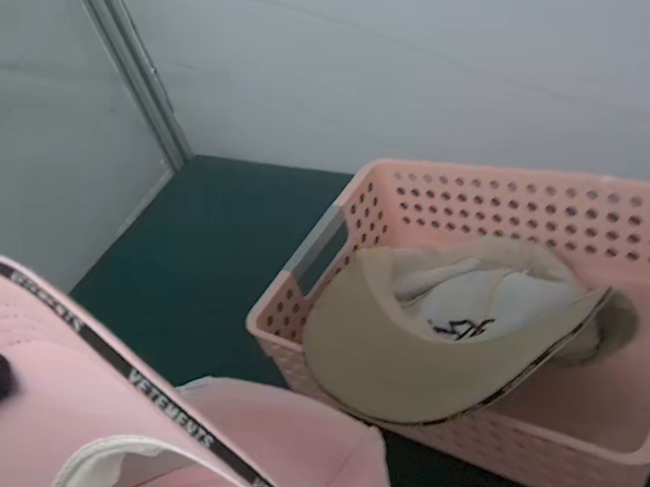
- Give me the range from the camera to point (394, 131).
- 0.750 metres.
- Distance between point (154, 155) and point (353, 396) please
- 0.608 metres.
- What is the distance between the camera and point (642, 164)?
- 0.621 metres.
- How much farther than point (408, 174) is point (186, 99) from the camera?
- 0.284 metres.
